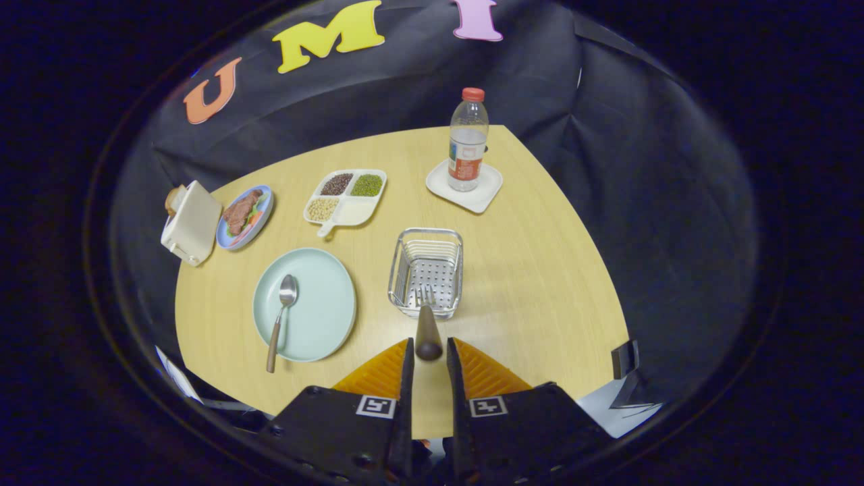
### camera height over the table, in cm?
30.0

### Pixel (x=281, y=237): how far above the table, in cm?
1.6

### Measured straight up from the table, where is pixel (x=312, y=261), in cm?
1.9

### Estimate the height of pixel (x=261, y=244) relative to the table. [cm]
2.0

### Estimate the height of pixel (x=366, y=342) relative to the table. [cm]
0.0

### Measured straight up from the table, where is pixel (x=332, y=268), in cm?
1.9

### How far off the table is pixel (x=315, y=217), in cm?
2.6

